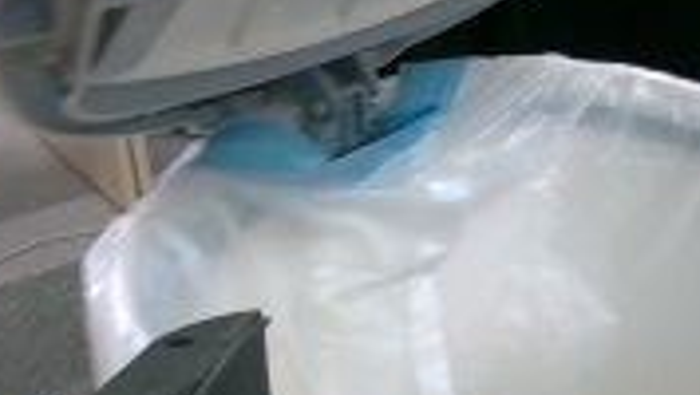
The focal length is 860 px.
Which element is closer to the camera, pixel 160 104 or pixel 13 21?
pixel 13 21

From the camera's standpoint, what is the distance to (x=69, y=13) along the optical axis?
0.134m

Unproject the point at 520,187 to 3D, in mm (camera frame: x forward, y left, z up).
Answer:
(259, -52, 3)

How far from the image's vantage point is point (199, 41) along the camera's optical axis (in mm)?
186

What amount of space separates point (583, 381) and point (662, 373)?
2.6cm

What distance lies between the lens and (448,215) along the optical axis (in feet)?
0.789

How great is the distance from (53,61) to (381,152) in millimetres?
89

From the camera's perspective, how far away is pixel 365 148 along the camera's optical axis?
0.703ft

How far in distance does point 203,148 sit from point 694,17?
230mm

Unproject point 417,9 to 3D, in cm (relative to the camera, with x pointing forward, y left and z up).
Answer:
(23.7, -1.9, 5.0)

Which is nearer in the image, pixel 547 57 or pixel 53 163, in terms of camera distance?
pixel 547 57

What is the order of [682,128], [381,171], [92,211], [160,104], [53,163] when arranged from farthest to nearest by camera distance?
[53,163] > [92,211] > [682,128] > [381,171] > [160,104]

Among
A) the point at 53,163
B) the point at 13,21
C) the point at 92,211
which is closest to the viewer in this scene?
the point at 13,21

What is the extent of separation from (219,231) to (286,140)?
0.101 feet

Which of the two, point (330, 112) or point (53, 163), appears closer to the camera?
point (330, 112)

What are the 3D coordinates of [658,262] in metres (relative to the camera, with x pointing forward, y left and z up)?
(0.259, -0.097, -0.020)

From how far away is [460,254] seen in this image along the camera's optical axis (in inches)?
10.08

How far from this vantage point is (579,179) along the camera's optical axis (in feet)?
0.866

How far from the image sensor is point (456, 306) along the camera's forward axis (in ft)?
0.864

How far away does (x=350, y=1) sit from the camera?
0.705 ft

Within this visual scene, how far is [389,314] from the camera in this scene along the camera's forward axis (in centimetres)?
24.9

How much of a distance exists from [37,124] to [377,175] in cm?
8.2

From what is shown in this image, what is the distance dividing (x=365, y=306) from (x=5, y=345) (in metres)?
1.381
